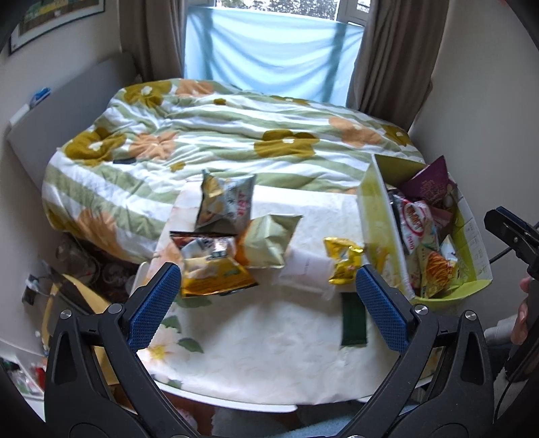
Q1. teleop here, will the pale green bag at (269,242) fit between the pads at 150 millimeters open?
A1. yes

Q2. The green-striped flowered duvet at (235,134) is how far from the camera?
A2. About 90.1 centimeters from the camera.

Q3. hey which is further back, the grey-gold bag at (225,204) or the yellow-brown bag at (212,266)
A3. The grey-gold bag is the farther one.

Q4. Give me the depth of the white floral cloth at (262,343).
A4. I'd say 26.7 centimeters.

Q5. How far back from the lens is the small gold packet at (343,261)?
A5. The depth is 31.6 centimeters.

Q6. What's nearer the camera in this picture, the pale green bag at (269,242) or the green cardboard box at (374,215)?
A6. The pale green bag.

